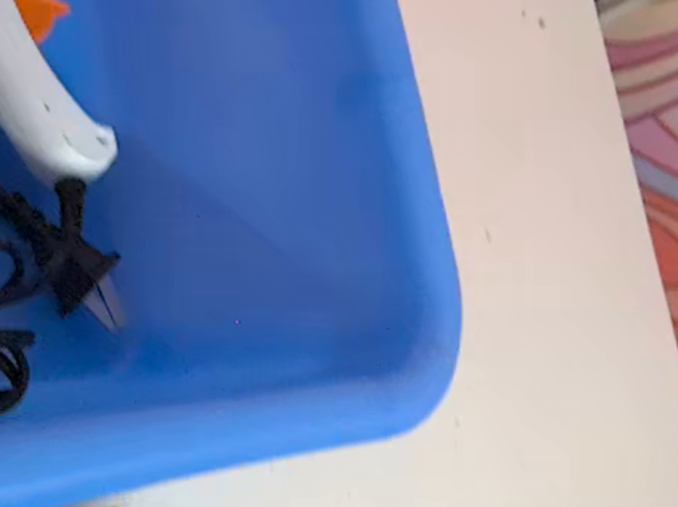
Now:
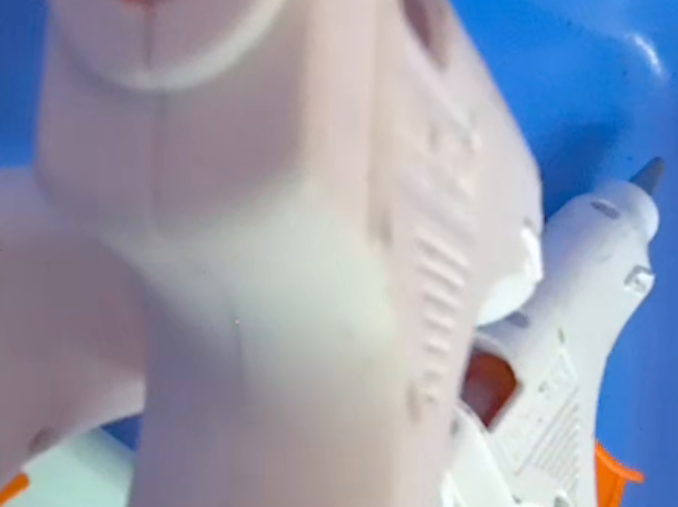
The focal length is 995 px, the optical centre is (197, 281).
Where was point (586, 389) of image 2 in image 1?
out of view
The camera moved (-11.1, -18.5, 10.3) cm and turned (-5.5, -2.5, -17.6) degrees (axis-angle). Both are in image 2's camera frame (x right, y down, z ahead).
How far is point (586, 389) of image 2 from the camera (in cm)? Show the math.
In image 1: out of view, so can't triangulate
Estimated depth ≈ 23.0 cm
